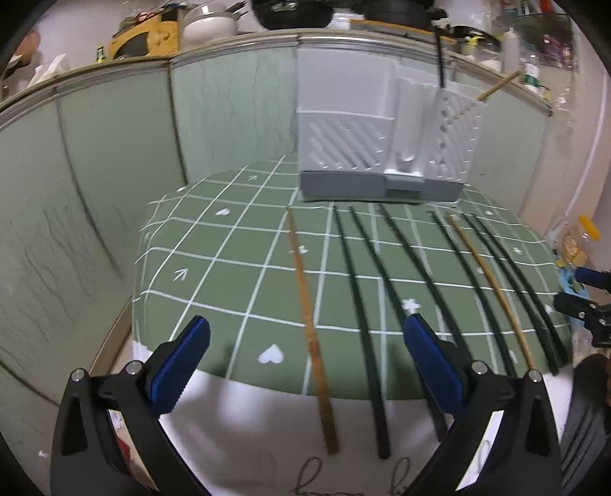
point column 313, row 198 depth from viewpoint ... 275 millimetres
point column 396, row 351 depth from viewpoint ... 140 millimetres
point column 159, row 335 depth from viewpoint ... 141 millimetres
